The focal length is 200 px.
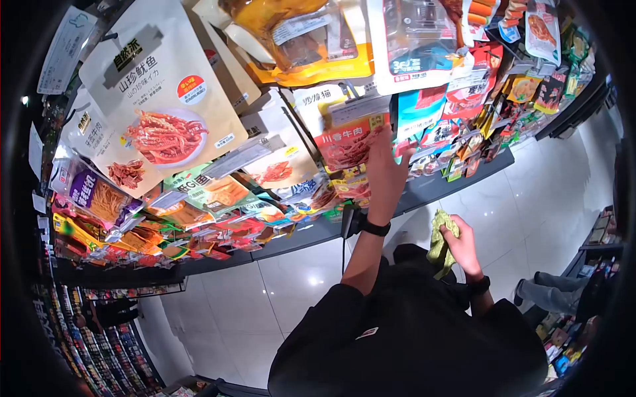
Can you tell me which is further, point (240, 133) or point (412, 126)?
point (412, 126)

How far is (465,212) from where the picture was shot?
1.56 metres

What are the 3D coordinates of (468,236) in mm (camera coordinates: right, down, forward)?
(329, 105, 366)

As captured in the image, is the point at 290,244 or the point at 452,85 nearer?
the point at 452,85

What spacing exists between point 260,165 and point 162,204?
229mm

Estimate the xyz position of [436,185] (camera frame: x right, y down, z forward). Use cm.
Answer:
(84.3, -3.5, 134.9)

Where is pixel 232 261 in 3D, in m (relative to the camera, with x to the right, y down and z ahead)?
(-0.778, 0.616, 1.565)

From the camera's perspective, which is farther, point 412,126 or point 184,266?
point 184,266

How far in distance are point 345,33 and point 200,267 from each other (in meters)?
2.08

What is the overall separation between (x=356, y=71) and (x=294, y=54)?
85 millimetres

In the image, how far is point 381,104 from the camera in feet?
0.81

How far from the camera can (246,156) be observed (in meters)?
0.27

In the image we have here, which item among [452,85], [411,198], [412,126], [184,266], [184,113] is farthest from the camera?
[184,266]

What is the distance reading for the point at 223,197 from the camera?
46.9 centimetres

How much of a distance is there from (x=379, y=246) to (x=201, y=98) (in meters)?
0.42

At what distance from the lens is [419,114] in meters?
0.41

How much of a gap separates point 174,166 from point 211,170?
0.199ft

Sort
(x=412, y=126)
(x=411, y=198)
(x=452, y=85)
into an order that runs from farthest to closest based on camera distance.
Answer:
(x=411, y=198) → (x=412, y=126) → (x=452, y=85)

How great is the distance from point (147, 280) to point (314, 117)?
2.33 meters

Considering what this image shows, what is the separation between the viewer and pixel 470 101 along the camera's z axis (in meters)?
0.41

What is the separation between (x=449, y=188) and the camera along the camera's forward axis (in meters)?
1.38

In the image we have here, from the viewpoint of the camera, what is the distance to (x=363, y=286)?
408mm

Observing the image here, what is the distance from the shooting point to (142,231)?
0.55 meters
